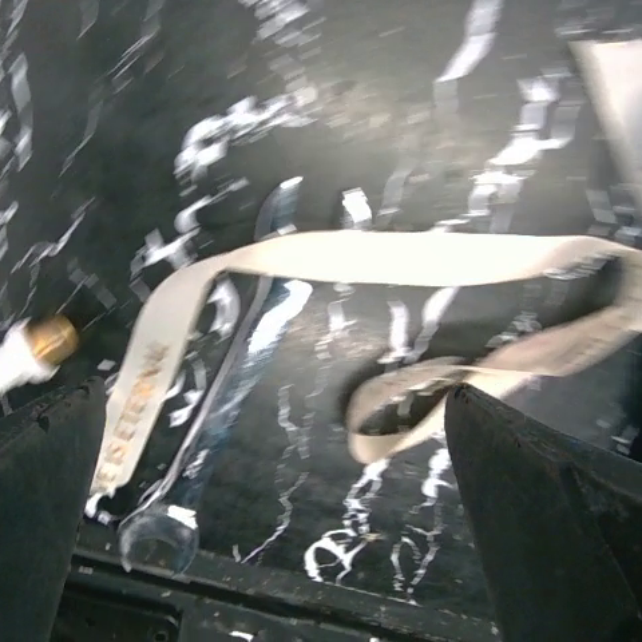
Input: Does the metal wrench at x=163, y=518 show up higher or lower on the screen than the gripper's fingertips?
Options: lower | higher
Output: lower
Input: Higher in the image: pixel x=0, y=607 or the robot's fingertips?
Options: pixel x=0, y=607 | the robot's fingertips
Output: the robot's fingertips
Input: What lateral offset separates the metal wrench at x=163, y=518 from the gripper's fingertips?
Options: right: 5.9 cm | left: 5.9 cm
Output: left: 5.9 cm
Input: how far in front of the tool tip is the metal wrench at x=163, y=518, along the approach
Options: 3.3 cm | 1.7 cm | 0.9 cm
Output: 3.3 cm
